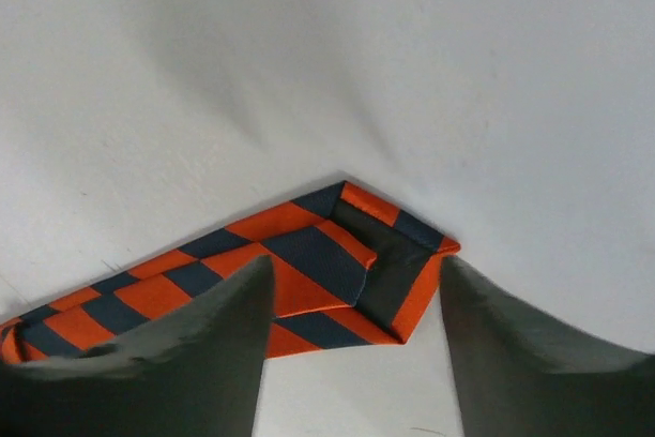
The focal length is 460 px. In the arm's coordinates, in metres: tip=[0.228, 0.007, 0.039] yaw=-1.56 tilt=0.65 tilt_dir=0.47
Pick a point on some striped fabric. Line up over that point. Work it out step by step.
Striped fabric: pixel (354, 252)
Spot straight below the gripper: (378, 237)
Gap right in the picture ~ -0.008 m
Gap up in the picture ~ -0.006 m
Picture right, in the arm's axes = (cos(yaw), sin(yaw)) = (cos(-1.56), sin(-1.56)) = (0.011, -1.000)
Picture up, in the arm's axes = (-sin(yaw), cos(yaw)) = (1.000, 0.011)
Move = gap right * picture right + gap up * picture up = -0.008 * (0.011, -1.000) + (-0.006) * (1.000, 0.011) = (-0.006, 0.008) m
New position = tip + move = (0.228, 0.007) + (-0.006, 0.008) = (0.222, 0.015) m
Length of the move = sqrt((-0.006)**2 + 0.008**2) = 0.010 m
Lined up before the move (within 0.02 m)? 0.010 < 0.02, so yes
